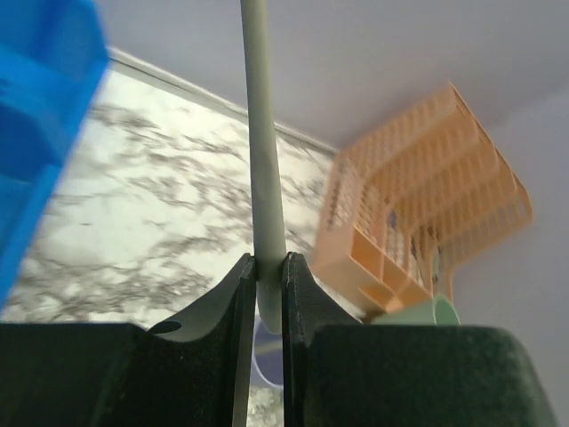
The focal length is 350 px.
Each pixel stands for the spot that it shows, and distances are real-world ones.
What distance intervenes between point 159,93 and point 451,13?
45.1 centimetres

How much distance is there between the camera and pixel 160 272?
41.4 centimetres

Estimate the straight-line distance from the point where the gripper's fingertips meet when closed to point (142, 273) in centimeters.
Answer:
29.9

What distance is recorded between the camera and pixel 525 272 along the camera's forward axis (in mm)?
738

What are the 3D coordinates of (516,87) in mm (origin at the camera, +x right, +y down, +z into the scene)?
(469, -267, 705)

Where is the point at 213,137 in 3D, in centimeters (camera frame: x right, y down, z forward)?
(-11.8, -12.9, 55.5)

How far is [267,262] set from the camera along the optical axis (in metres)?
0.133

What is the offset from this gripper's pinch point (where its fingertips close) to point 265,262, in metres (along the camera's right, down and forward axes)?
(-0.001, -0.001, -0.016)

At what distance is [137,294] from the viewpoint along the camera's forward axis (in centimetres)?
38.6

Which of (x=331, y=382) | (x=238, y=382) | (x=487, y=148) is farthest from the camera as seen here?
(x=487, y=148)

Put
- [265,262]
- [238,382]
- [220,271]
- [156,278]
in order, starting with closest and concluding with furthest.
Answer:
[238,382], [265,262], [156,278], [220,271]

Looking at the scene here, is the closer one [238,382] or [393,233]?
[238,382]

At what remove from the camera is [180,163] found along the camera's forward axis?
0.492 m

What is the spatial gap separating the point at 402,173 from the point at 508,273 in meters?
0.337

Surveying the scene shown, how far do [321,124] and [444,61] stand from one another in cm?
25.1

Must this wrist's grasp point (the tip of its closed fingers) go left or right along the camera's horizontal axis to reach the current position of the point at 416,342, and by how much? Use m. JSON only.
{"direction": "right", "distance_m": 0.019}

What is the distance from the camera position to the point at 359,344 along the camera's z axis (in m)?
0.032

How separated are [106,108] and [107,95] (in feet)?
0.068

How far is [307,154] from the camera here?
2.361 ft

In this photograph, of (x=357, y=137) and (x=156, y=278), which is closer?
(x=156, y=278)

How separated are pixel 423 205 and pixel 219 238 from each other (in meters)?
0.531

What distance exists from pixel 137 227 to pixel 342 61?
414 mm

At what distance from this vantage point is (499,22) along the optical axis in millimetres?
543

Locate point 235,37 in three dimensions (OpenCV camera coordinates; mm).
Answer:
(-77, -262, 503)

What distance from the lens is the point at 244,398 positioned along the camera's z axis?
94mm

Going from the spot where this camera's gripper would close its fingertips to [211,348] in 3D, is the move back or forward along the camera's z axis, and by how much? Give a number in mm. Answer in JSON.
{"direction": "back", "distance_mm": 94}

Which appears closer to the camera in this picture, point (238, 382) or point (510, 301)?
point (238, 382)
